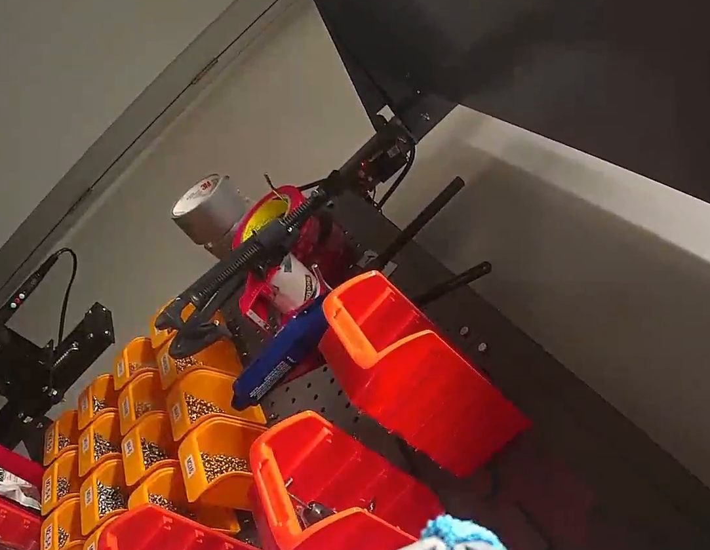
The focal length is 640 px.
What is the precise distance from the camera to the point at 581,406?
18.54 inches

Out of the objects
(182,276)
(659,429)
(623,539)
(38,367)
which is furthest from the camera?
(182,276)

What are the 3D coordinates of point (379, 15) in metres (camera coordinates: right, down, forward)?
(0.027, -0.330, 0.833)

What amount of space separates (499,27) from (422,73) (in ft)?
1.075

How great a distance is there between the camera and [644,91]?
45.6 centimetres

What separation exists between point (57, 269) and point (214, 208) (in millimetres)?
1698

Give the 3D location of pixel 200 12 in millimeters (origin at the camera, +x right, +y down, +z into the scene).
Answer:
(-540, -914, 2314)

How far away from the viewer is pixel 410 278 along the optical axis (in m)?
0.719

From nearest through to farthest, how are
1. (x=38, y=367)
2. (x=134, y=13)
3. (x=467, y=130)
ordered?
1. (x=38, y=367)
2. (x=467, y=130)
3. (x=134, y=13)

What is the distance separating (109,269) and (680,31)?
1.837m

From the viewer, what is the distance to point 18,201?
2.337m

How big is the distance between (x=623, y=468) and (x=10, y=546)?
66.0 cm

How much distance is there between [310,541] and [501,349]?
0.927 feet

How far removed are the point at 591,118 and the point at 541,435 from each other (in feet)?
0.955

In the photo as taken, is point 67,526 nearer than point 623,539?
No

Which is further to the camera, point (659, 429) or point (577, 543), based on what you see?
point (659, 429)

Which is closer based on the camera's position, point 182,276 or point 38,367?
point 38,367

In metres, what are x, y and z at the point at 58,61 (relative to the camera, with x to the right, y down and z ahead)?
(-0.994, -0.722, 2.217)

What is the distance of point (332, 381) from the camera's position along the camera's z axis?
0.699 meters

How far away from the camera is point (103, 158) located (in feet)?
7.821

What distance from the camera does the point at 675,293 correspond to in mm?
614

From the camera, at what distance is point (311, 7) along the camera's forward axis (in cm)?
228.2

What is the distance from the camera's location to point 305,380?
2.385 ft
